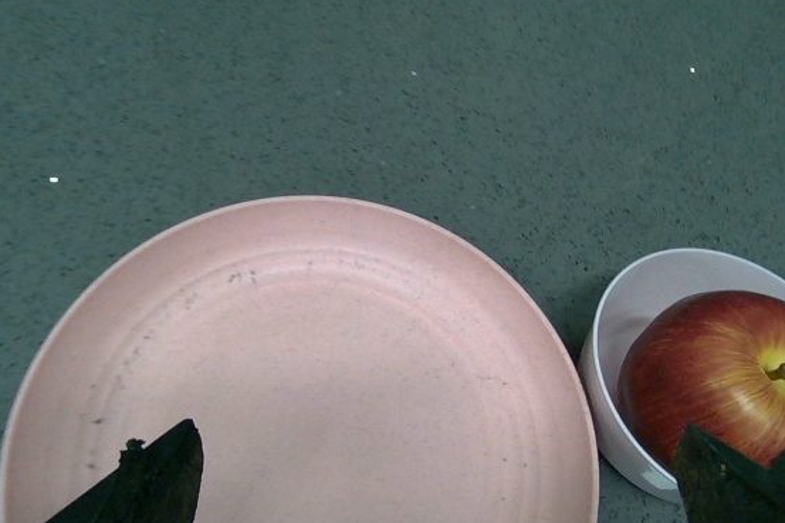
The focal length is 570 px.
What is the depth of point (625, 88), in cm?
37.8
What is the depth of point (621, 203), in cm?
32.9
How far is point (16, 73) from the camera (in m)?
0.32
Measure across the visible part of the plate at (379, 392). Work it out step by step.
Real size ~ 22.2 cm
Opposite edges: (4, 434), (592, 434)
Size in pixels = 592 - 4 = 588 px
